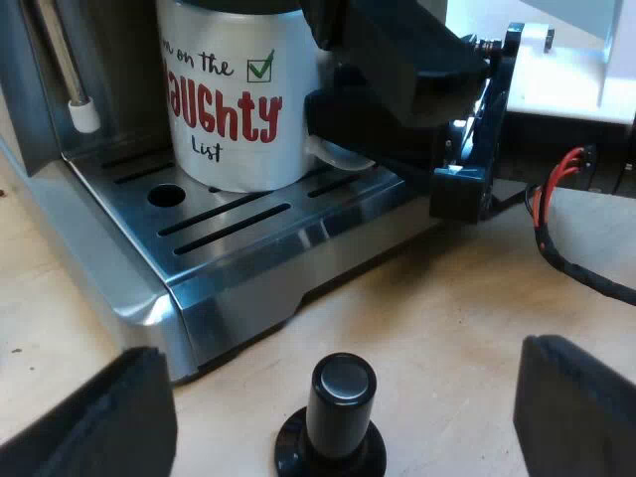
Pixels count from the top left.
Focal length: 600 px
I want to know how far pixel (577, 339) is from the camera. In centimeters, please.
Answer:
It's roughly 34 centimeters from the lens.
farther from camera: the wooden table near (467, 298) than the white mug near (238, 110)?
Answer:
Yes
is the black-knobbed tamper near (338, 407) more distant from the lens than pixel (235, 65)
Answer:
No
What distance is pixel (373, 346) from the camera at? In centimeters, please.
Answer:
Its depth is about 32 centimeters.
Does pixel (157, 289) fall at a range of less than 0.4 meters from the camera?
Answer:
Yes
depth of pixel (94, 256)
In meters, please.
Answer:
Approximately 0.28 meters.
